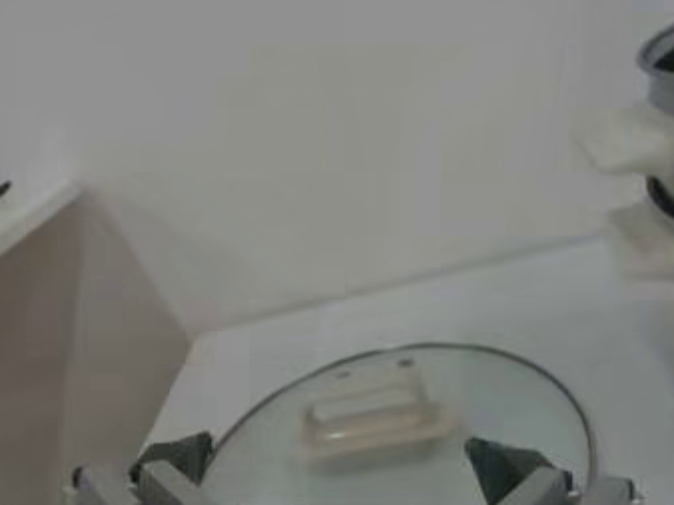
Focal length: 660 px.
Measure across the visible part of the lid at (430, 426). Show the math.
Actual size ≈ 27.2 cm
Opposite edges: (239, 423), (590, 429)
Size in the image = √((590 − 239)² + (429 − 423)²) = 351 px
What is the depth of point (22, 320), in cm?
76.9
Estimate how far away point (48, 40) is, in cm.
63.6
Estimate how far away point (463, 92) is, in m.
0.612
